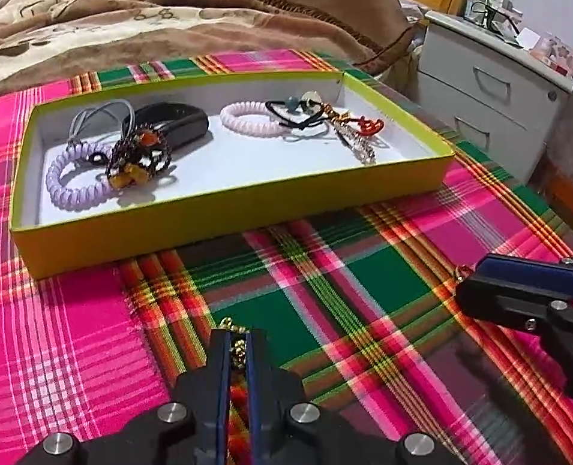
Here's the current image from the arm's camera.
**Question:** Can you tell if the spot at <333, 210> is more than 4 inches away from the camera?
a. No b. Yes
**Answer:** b

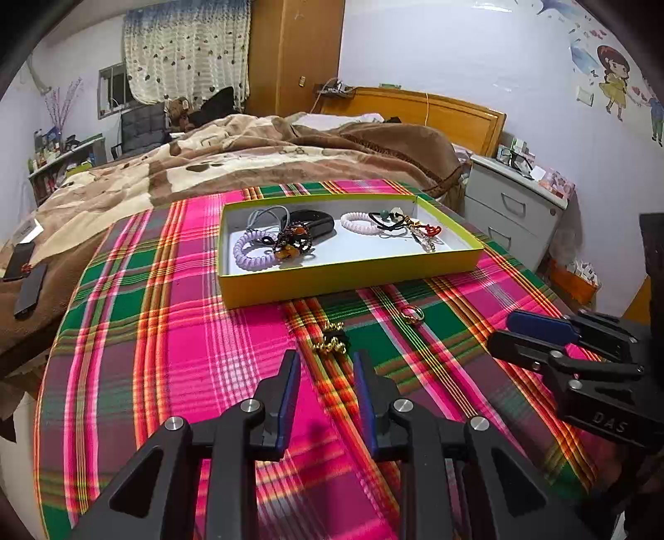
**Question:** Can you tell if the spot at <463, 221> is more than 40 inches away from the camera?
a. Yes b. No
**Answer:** b

